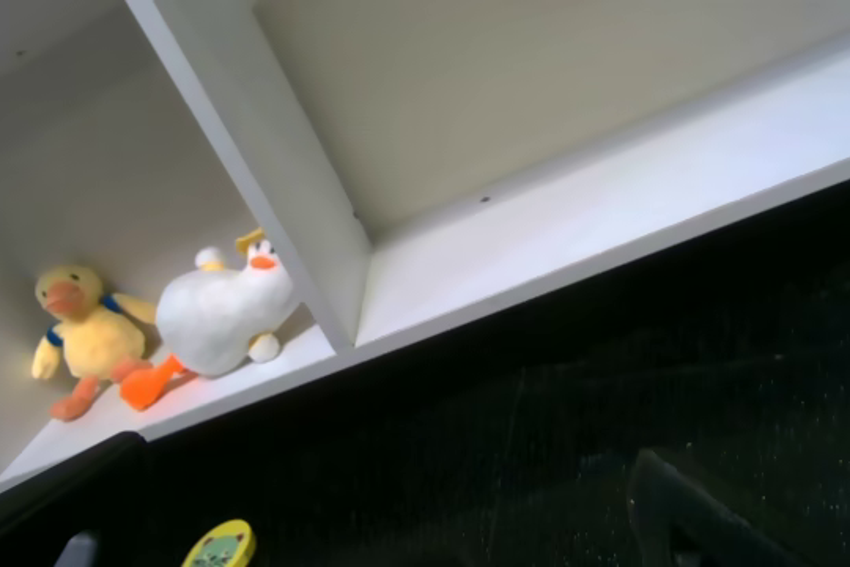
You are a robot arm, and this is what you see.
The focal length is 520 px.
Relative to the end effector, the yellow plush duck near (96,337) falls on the left.
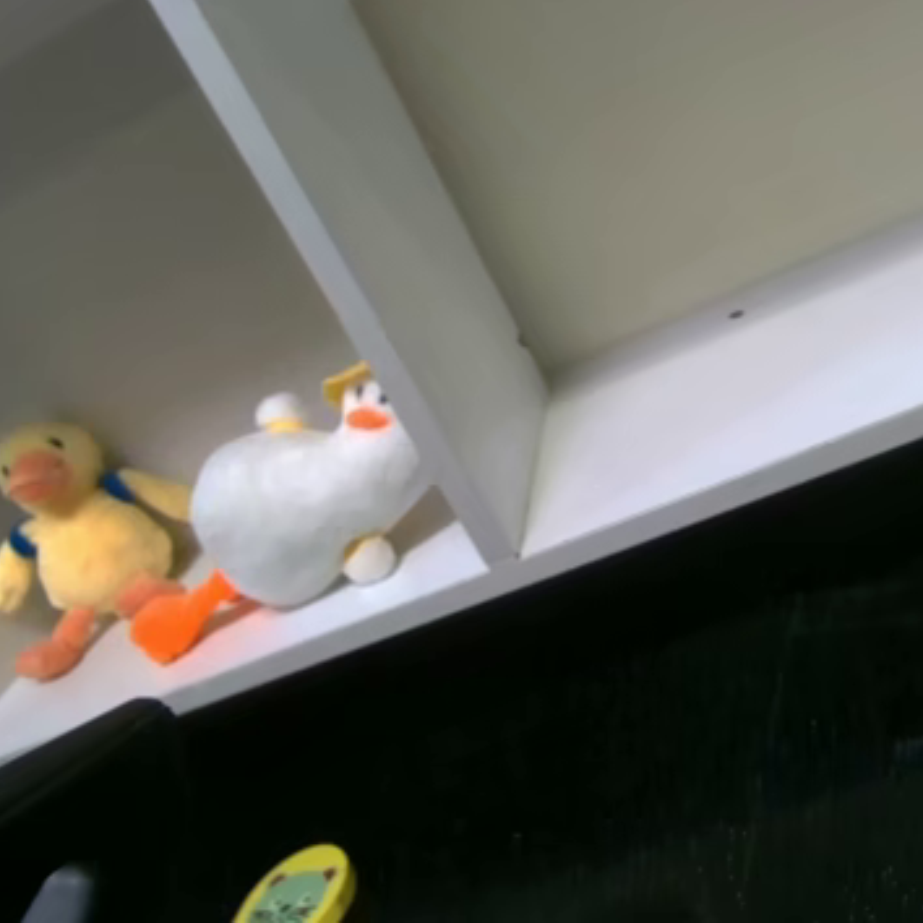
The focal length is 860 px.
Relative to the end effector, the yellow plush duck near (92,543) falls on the left.
